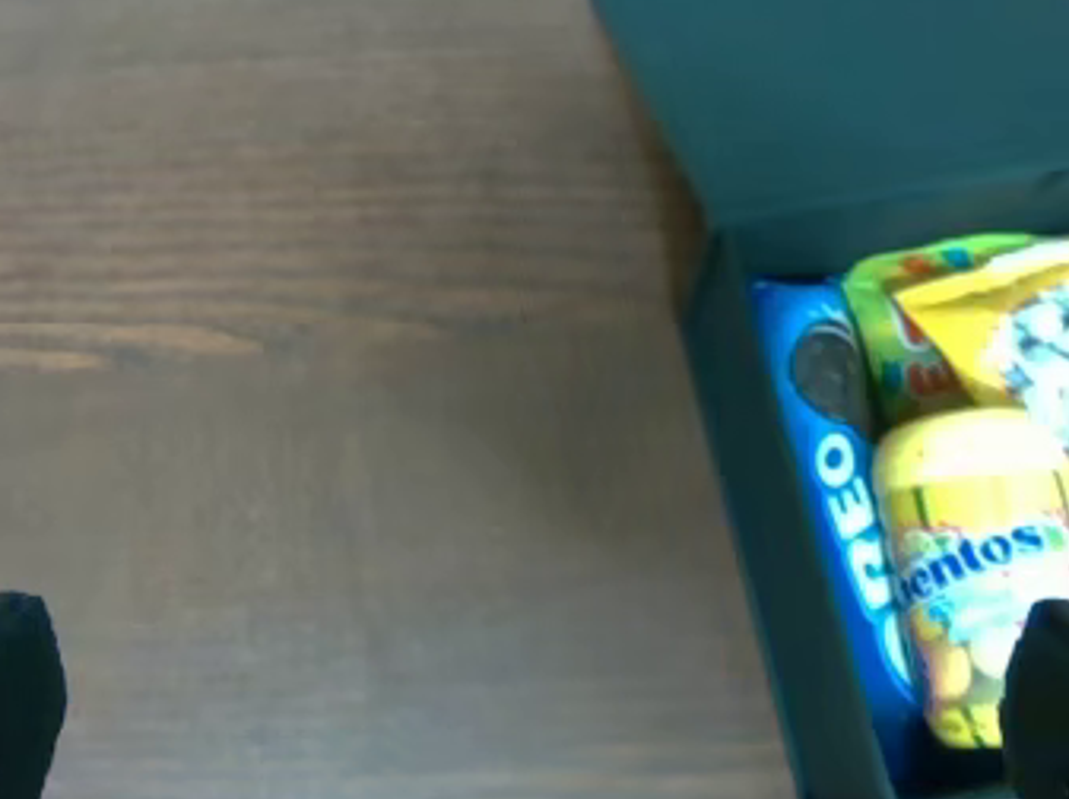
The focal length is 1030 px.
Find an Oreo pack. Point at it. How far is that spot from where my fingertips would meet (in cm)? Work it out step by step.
Where the fingertips would meet: pixel (513, 651), depth ≈ 9.5 cm
Oreo pack: pixel (804, 312), depth ≈ 36.3 cm
Ahead = object depth − fingertip depth = 36.3 − 9.5 = 26.8 cm
Right of the fingertips ≈ 10.0 cm
Down from the fingertips ≈ -2.5 cm
Total distance = √(ahead² + right² + down²) = √(26.8² + 10.0² + (-2.5)²) = 28.7 cm
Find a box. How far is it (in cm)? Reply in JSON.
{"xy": [902, 99], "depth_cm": 39.1}
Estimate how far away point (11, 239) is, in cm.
42.4
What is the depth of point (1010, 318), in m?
0.35
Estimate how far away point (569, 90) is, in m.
0.46
